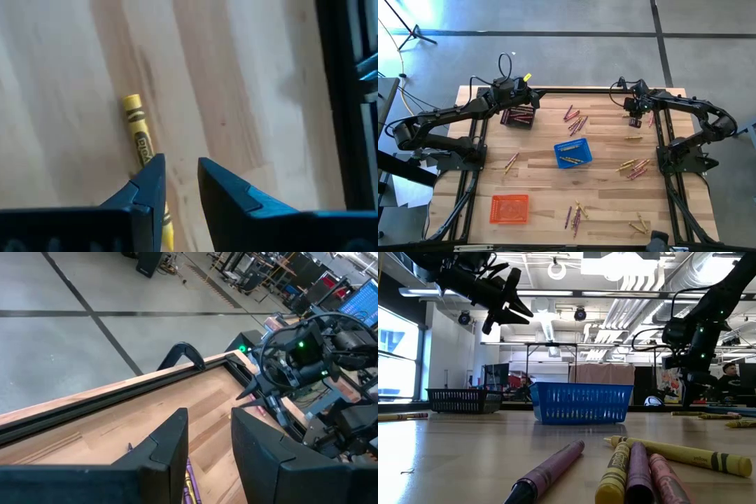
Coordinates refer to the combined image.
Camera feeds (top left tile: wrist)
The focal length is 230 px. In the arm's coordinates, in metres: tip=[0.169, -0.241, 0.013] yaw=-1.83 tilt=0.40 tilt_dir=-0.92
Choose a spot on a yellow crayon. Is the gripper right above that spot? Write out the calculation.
Yellow crayon: at (141, 143)
Spot straight below the gripper: (173, 156)
Offset right in the image: about -0.018 m
Offset up in the image: about 0.009 m
Image right, in the arm's axes = (cos(yaw), sin(yaw)) = (cos(-1.83), sin(-1.83)) = (-0.256, -0.967)
Image up, in the arm's axes = (-sin(yaw), cos(yaw)) = (0.967, -0.256)
Move = offset right * image right + offset up * image up = -0.018 * (-0.256, -0.967) + 0.009 * (0.967, -0.256) = (0.013, 0.015) m
New position = tip + move = (0.169, -0.241) + (0.013, 0.015) = (0.182, -0.226) m
Length of the move = sqrt(0.013^2 + 0.015^2) = 0.01985 m
Lined up (within 0.02 m)? 0.01985 < 0.02, so yes
